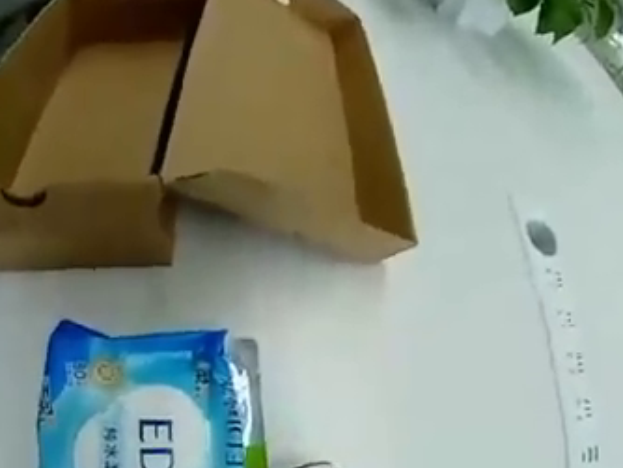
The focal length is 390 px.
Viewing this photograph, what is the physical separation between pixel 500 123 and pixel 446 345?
0.31 m

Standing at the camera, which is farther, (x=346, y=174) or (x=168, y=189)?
(x=346, y=174)

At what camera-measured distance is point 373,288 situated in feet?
0.90

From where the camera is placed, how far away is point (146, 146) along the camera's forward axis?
0.30 meters

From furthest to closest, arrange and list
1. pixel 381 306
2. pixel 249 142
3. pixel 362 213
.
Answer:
pixel 362 213 > pixel 381 306 > pixel 249 142

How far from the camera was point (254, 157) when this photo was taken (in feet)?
0.77

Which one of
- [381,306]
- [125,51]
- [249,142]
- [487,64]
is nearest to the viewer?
[249,142]

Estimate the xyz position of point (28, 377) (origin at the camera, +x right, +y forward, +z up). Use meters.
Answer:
(-0.180, 0.191, -0.078)

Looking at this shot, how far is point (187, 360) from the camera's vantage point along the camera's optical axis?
189mm

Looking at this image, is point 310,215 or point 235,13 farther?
point 235,13

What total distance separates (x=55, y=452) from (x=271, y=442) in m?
0.13

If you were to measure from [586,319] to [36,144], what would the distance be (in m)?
0.53

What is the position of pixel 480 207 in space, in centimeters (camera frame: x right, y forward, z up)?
(15.5, 34.6, 3.0)

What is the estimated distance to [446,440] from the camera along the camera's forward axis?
0.23 m

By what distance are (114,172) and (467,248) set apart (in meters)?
0.29

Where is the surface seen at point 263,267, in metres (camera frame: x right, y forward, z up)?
(-0.032, 0.265, -0.022)

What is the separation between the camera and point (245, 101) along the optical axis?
0.25 m

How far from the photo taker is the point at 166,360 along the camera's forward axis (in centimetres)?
18.6

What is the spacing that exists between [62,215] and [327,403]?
0.627 ft

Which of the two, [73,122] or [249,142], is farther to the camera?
[73,122]

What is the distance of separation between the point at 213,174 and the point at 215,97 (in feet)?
0.31

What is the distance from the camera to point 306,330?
0.813 ft

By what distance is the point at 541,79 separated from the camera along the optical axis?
1.866 feet
